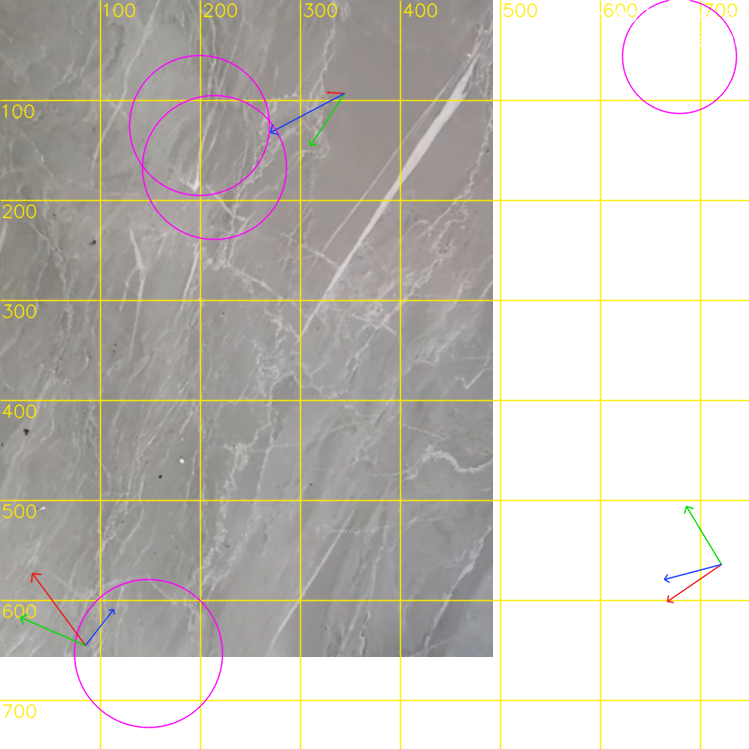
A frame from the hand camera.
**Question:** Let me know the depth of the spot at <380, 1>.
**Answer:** The spot at <380, 1> sits 290 millimeters from the camera.

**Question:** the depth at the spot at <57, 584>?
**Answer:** The spot at <57, 584> lies at roughly 231 millimeters from the camera.

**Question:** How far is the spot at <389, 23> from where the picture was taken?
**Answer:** The z-distance from the camera to the spot at <389, 23> is 292 millimeters.

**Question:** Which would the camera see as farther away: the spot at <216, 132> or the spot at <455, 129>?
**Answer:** Between the spot at <216, 132> and the spot at <455, 129>, the more distant from the lens is the spot at <455, 129>.

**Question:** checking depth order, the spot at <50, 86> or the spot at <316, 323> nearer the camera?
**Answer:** In the depth comparison of the spot at <50, 86> and the spot at <316, 323>, the closer one is the spot at <50, 86>.

